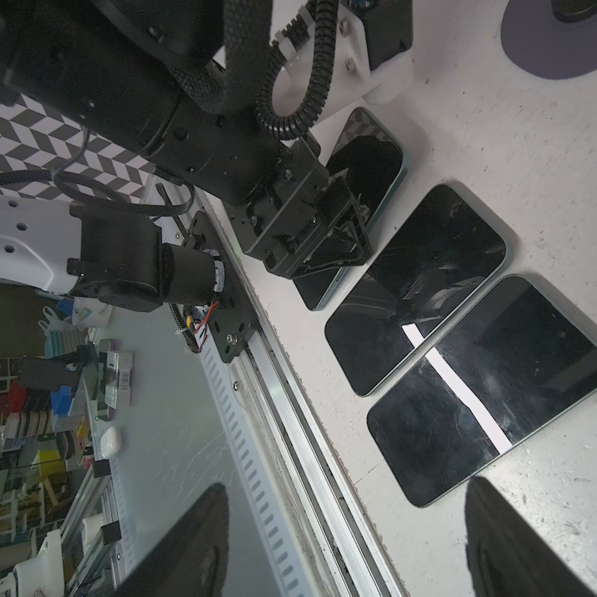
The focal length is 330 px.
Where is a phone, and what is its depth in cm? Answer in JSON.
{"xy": [445, 249], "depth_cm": 22.0}
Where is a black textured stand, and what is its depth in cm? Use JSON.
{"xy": [233, 320], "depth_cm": 37.3}
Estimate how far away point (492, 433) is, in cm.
19.3
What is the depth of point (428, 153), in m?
0.240
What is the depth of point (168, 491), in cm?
46.4
